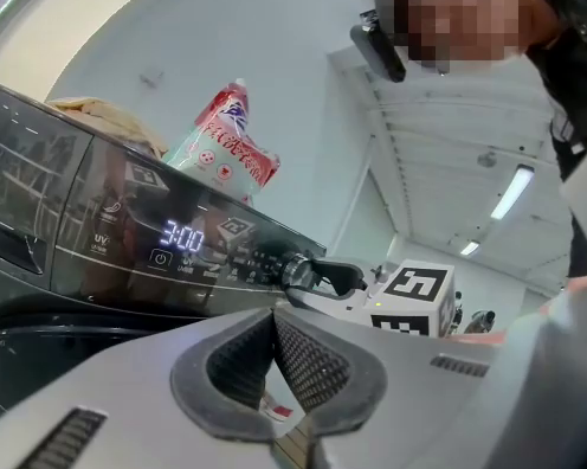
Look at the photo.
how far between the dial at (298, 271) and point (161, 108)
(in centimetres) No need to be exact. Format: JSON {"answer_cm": 91}
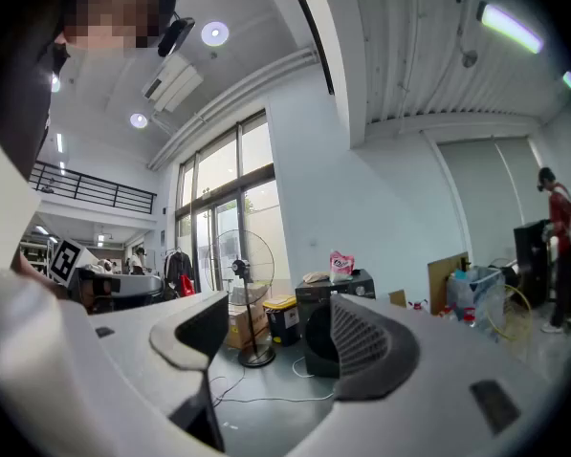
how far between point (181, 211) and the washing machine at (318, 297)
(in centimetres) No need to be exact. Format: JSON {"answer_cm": 424}
